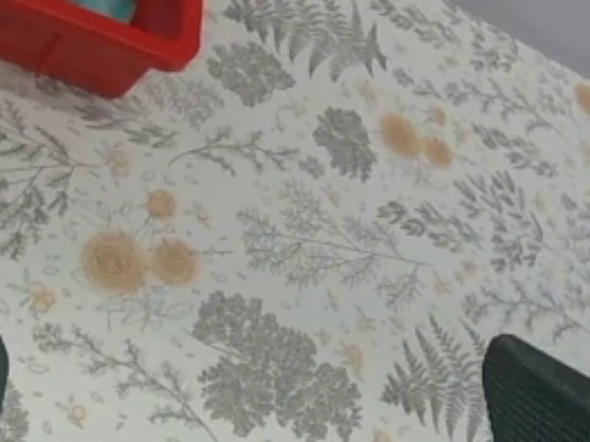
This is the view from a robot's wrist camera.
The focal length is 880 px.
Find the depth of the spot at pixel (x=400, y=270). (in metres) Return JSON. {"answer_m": 0.65}
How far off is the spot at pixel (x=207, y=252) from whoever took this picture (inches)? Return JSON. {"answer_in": 22}
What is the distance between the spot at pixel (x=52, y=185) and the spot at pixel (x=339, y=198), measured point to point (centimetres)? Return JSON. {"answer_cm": 22}
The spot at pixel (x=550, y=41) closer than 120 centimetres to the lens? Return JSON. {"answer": true}
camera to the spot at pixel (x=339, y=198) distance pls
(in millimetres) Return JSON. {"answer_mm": 643}
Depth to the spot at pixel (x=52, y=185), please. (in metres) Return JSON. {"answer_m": 0.51}
